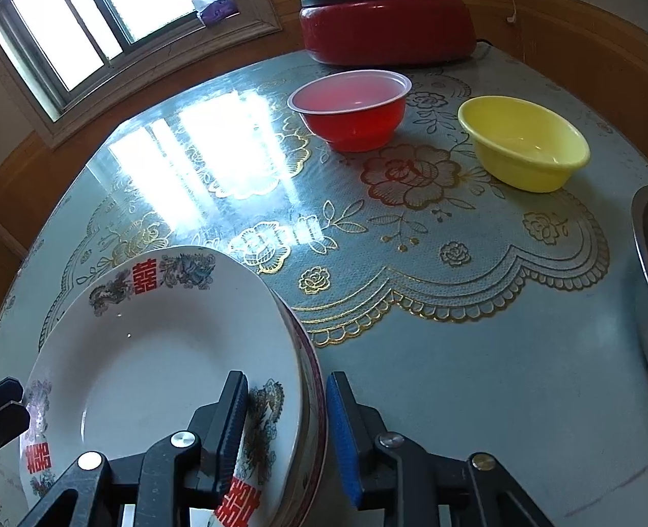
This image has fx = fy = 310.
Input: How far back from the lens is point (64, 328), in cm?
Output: 16.0 centimeters
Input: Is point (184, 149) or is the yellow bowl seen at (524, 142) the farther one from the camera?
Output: Point (184, 149)
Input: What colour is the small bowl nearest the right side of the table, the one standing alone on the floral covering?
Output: The bowl is yellow.
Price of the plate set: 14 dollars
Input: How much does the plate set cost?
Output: 14 dollars
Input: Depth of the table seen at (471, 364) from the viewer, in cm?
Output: 14.8 centimeters
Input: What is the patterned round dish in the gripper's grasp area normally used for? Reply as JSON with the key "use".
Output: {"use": "serving or holding food"}
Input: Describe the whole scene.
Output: A table with a shiny, flower-patterned covering stands near a window that reflects brightly off its surface. Small bowls sit towards the back, and a stack of decorated plates is at the front left. Black gripper jaws reach in from the bottom edge.
